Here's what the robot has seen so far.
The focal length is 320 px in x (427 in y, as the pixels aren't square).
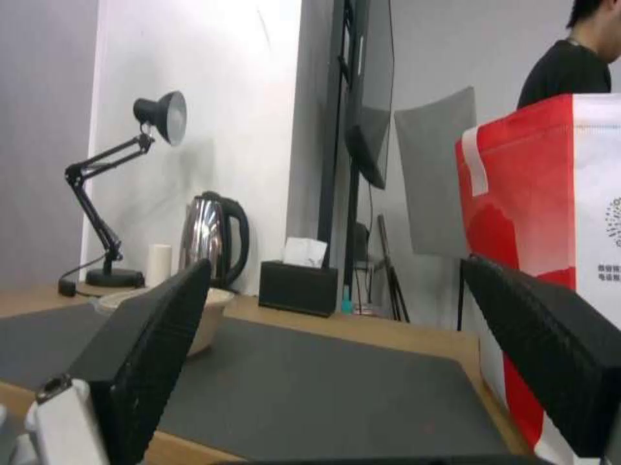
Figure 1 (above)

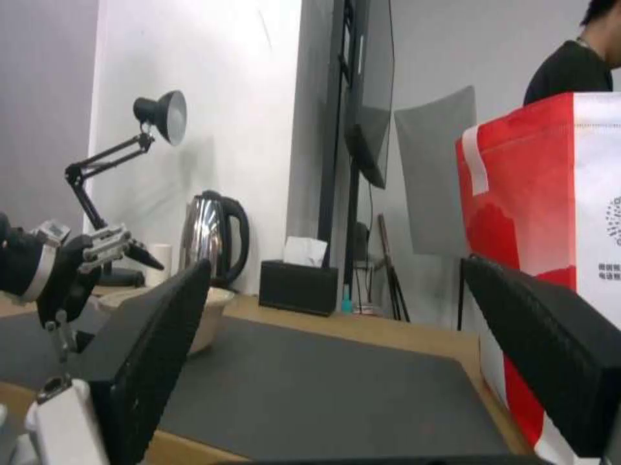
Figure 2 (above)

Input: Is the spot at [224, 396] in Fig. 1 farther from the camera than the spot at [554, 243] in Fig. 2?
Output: yep
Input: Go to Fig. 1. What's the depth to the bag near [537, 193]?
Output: 30.3 centimeters
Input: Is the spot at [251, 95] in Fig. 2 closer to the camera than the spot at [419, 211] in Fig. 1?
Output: yep
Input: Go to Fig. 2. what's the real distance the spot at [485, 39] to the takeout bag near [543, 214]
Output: 308.8 centimeters
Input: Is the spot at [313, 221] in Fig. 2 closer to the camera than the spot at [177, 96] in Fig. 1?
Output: nope
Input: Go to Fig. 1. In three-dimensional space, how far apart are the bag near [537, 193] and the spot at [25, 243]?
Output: 136.2 centimeters
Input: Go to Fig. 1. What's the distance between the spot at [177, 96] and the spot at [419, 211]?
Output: 140.8 centimeters
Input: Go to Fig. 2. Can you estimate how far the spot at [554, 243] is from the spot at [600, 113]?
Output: 9.6 centimeters
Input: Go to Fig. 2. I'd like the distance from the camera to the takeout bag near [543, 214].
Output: 29.5 centimeters
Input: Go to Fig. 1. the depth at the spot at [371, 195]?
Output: 304.0 centimeters
